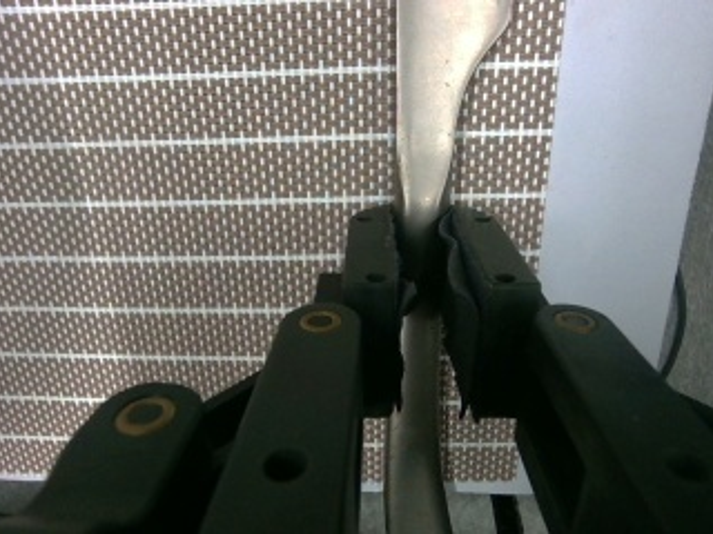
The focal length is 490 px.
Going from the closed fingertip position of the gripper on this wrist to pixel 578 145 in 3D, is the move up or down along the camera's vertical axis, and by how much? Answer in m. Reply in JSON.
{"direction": "up", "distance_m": 0.027}

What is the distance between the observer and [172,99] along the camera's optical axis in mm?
100

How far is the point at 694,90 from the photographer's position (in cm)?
9.0

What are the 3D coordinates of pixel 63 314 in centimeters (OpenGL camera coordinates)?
(-7.2, -1.2, -12.3)

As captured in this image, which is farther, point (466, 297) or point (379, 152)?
point (379, 152)

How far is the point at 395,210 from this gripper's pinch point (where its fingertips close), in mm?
22

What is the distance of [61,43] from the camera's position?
99 mm

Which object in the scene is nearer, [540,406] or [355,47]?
[540,406]

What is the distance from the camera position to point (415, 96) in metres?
0.086

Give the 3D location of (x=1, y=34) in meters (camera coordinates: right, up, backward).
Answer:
(-0.070, 0.046, -0.099)

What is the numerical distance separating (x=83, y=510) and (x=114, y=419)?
0.042 feet

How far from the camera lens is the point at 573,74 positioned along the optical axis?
91 millimetres

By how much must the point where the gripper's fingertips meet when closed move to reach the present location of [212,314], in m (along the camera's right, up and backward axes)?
(-0.051, -0.010, -0.008)

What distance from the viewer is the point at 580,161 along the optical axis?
0.097 meters

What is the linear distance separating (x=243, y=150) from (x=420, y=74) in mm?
41

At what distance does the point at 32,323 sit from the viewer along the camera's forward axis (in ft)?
0.408

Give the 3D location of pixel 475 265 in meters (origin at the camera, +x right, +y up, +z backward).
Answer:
(0.019, 0.000, -0.078)

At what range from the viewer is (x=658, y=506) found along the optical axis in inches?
1.62

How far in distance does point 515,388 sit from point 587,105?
0.190ft

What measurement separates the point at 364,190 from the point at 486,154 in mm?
27

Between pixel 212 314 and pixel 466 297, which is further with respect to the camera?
pixel 212 314

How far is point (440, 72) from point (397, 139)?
0.014 m

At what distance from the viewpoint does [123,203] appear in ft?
0.361

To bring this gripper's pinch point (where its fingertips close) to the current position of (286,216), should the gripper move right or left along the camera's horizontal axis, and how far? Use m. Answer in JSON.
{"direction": "left", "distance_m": 0.032}

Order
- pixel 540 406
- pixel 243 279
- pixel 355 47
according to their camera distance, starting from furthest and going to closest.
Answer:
pixel 243 279
pixel 355 47
pixel 540 406

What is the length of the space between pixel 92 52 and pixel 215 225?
41 millimetres

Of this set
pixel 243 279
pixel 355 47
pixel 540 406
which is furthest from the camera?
pixel 243 279
